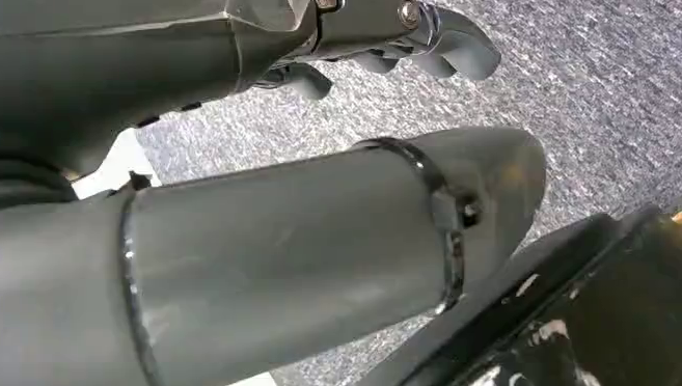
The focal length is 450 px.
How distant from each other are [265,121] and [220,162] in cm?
19.4

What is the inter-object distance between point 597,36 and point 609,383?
1.773ft

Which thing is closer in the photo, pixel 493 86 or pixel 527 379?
pixel 527 379

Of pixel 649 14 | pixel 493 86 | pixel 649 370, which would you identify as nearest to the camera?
pixel 649 370

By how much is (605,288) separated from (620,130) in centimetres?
51.5

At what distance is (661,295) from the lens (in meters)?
0.060

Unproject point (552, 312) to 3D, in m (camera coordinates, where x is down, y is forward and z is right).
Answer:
(0.016, 0.056, 0.028)

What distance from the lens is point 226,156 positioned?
101.0 centimetres

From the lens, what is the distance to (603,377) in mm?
52

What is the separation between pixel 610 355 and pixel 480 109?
22.81 inches

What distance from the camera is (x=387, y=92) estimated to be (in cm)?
69.5

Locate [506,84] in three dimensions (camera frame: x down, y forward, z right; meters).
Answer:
(-0.143, 0.563, 0.217)

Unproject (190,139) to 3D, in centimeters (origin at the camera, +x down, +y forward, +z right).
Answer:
(-12.9, 110.2, -35.7)

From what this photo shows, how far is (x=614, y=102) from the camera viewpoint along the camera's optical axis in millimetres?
478

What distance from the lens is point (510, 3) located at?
540mm

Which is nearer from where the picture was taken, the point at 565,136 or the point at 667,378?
the point at 667,378

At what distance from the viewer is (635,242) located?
64mm

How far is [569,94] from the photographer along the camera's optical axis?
51.1 cm

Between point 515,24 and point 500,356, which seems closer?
point 500,356

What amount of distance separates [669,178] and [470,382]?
0.527 meters

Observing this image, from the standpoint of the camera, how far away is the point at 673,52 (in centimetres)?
42.9

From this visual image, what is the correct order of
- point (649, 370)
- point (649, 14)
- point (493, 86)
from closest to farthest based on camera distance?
point (649, 370) → point (649, 14) → point (493, 86)

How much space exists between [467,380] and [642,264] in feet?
0.105
